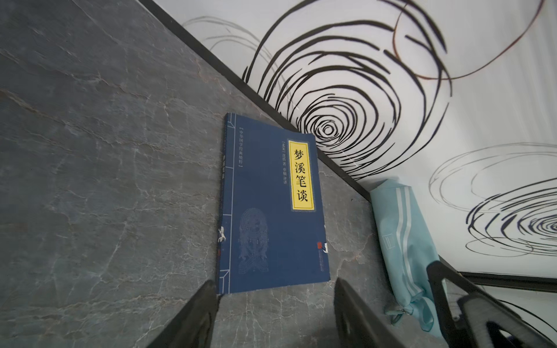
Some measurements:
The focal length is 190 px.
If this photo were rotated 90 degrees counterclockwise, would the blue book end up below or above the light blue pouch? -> Below.
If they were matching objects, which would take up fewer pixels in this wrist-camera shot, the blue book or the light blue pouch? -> The light blue pouch.
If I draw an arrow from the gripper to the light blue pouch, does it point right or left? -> Right.
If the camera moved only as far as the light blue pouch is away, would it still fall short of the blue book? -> No.
